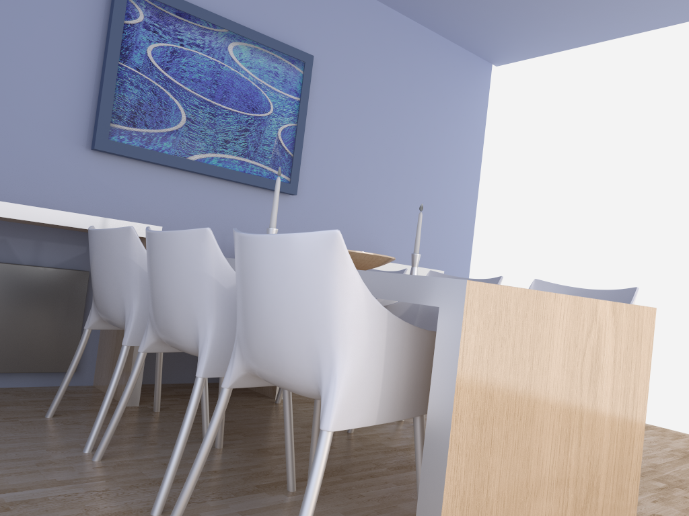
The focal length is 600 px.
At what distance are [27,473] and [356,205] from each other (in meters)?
2.82

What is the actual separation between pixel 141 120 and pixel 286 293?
2154mm

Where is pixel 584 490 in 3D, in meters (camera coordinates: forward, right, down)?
(1.68, 0.68, 0.66)

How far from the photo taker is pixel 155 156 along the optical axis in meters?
3.16

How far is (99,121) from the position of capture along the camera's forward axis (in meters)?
2.97

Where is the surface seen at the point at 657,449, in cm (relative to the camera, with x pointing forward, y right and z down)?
(313, 164, 101)

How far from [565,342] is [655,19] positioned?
3.43 m

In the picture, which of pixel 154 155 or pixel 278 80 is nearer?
pixel 154 155

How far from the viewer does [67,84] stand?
2.93 m

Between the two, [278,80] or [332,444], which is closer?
[332,444]

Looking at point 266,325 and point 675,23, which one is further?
point 675,23

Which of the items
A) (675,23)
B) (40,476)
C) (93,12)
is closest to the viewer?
(40,476)

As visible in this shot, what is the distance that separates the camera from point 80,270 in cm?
295

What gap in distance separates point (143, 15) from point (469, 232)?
10.0 feet

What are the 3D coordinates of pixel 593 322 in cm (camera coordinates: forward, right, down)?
(167, 70, 18)

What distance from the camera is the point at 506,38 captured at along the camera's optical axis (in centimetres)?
460

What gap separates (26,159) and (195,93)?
939 mm

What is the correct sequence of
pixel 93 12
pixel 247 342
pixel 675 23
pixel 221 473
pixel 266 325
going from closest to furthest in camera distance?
pixel 266 325 → pixel 247 342 → pixel 221 473 → pixel 93 12 → pixel 675 23

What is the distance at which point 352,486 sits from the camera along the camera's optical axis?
2.01 meters

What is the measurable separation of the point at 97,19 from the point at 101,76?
0.29 meters

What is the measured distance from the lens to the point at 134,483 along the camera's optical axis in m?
1.81

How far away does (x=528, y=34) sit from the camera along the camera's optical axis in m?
4.49

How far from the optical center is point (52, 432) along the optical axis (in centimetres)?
222
